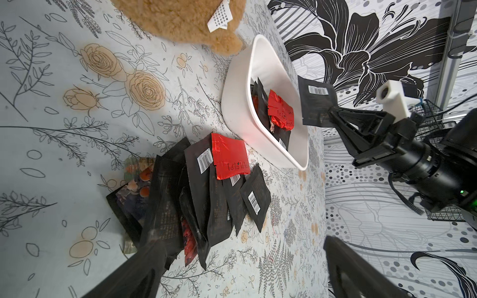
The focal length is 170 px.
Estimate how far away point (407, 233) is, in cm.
59.5
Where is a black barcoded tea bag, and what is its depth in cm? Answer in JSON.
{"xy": [199, 159], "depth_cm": 16.7}
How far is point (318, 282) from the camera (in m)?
0.51
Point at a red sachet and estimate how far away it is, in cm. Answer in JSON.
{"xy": [229, 151], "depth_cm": 22.2}
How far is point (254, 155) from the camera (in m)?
0.33
